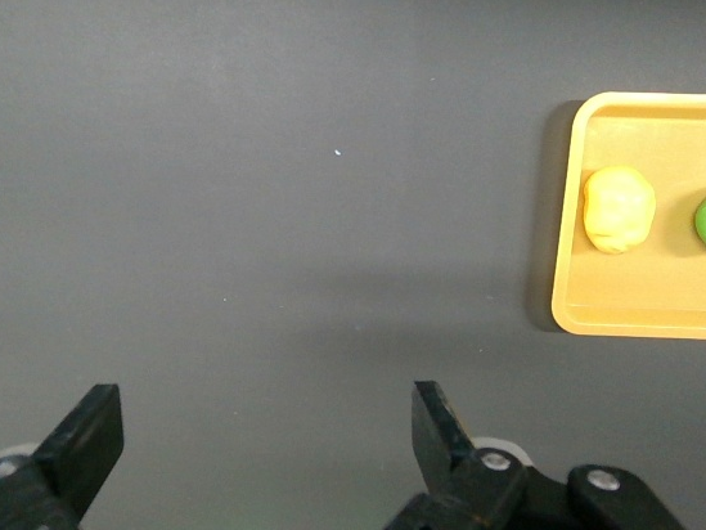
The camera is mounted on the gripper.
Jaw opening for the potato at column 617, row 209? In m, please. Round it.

It measures about 0.07 metres.

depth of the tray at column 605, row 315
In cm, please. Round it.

It's 55 centimetres away.

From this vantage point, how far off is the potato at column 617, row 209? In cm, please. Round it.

50 centimetres or so.

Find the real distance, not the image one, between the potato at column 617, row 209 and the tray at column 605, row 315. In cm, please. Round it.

Somewhere around 13 centimetres.

